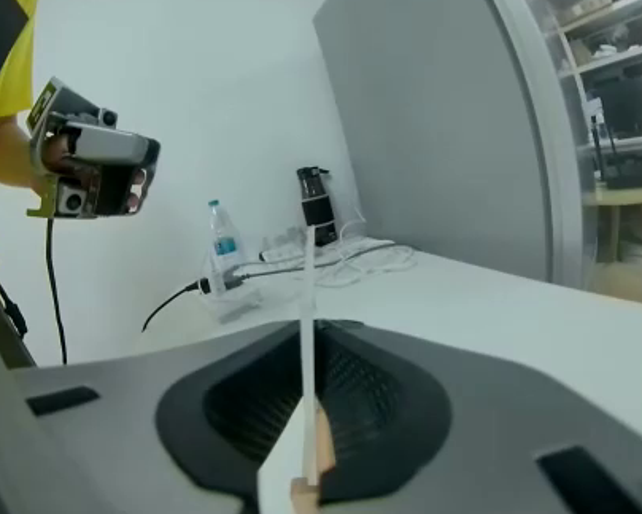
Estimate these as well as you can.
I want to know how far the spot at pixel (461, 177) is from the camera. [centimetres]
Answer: approximately 41.6cm
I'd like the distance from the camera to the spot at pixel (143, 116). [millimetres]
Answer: approximately 560mm
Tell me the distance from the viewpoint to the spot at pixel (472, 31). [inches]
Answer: approximately 9.8in
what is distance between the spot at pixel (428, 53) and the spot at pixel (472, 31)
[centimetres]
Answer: approximately 10.2cm
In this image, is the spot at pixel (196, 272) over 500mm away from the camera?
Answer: yes
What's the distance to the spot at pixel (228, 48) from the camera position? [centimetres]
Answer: approximately 57.4cm
